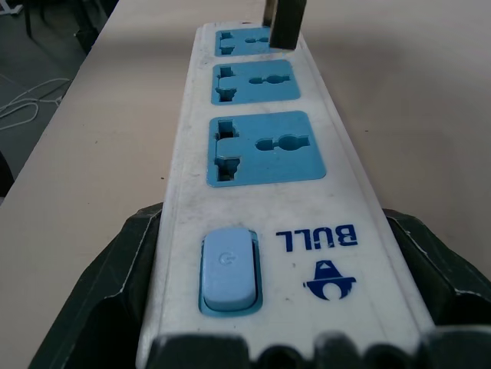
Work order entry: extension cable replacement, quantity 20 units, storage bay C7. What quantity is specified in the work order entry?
The work order entry specifies a quantity of 20 units.
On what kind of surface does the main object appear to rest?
It rests on a plain, light beige tabletop.
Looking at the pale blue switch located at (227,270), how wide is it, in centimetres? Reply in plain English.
Around 1.1 centimeters across.
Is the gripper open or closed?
It is open.
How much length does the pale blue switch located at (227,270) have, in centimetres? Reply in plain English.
It measures roughly 1.7 centimeters.
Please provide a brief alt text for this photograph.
A robot gripper is positioned around a white and blue BULL power strip.
